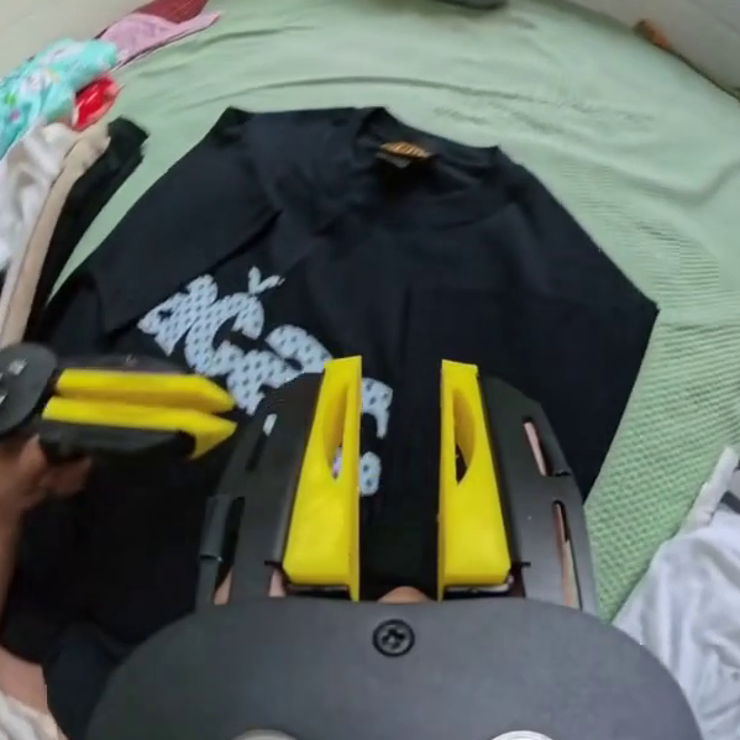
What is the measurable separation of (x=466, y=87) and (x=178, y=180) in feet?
1.232

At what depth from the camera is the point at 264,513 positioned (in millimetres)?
70

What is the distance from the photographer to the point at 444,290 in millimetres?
244

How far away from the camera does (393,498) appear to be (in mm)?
201

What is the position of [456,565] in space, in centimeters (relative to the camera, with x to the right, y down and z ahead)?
(1.6, 3.8, 5.9)

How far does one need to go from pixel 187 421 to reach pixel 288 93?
0.415 metres

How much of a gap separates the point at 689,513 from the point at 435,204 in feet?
1.049

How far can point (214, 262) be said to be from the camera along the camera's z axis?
0.280 metres

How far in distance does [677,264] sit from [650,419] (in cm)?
17.0

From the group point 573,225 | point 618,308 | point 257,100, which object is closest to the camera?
point 618,308

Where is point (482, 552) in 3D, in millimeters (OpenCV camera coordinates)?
(22, 37, 60)

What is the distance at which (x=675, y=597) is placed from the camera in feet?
0.425

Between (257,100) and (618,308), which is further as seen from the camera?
(257,100)

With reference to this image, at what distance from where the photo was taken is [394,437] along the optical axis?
8.39 inches

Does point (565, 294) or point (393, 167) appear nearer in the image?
point (565, 294)

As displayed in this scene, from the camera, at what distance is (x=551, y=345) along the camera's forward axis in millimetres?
214

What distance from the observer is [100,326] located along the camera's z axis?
0.914ft

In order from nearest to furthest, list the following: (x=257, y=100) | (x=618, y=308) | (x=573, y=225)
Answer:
(x=618, y=308), (x=573, y=225), (x=257, y=100)

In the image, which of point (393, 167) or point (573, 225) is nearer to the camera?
point (573, 225)

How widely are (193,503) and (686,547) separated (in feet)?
1.107

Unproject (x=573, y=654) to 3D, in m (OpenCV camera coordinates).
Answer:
(0.031, 0.046, 0.037)

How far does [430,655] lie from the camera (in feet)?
0.135

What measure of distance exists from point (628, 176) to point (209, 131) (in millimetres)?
486
